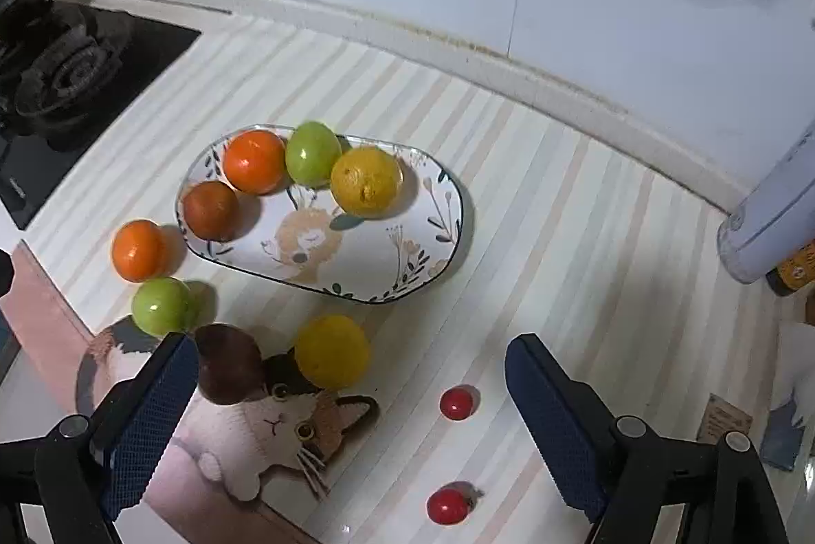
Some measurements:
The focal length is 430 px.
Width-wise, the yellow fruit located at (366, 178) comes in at 2.3in.
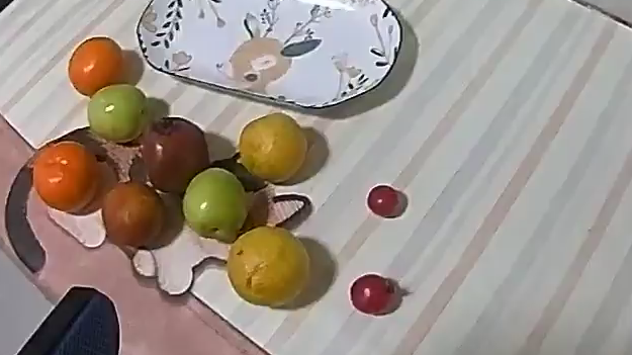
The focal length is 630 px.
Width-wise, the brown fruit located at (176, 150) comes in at 2.5in.
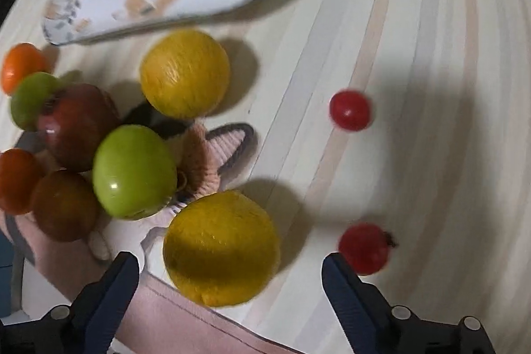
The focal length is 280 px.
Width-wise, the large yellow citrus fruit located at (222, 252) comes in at 2.3in.
